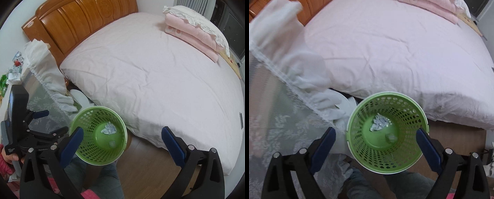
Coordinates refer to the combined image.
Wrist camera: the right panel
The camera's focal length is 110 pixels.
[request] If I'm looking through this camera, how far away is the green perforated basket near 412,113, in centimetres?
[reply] From where the picture was taken, the green perforated basket near 412,113 is about 36.4 centimetres away.
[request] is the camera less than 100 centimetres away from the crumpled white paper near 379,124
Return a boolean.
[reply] True
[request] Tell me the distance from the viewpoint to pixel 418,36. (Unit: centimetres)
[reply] In this image, the depth of pixel 418,36 is roughly 45.3 centimetres.
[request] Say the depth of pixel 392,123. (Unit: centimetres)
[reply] Pixel 392,123 sits 53.6 centimetres from the camera.
